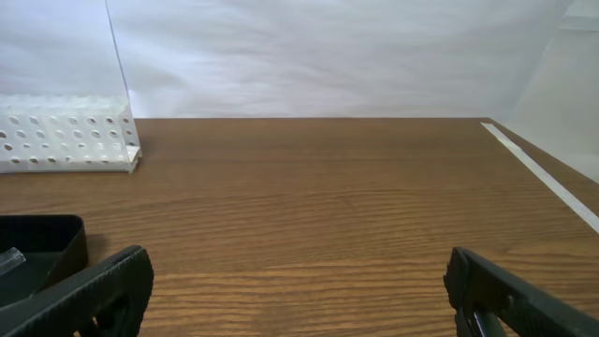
Measured left/right from the fingertips, the tray near (42, 238) sits 266 mm left.
The rack near (65, 136) lies to the gripper's left.
Along the camera's viewing axis, the tray near (42, 238) is 312 mm out.
In the pointing direction, the distance still to close between the jaws and the rack near (65, 136) is 298 mm.
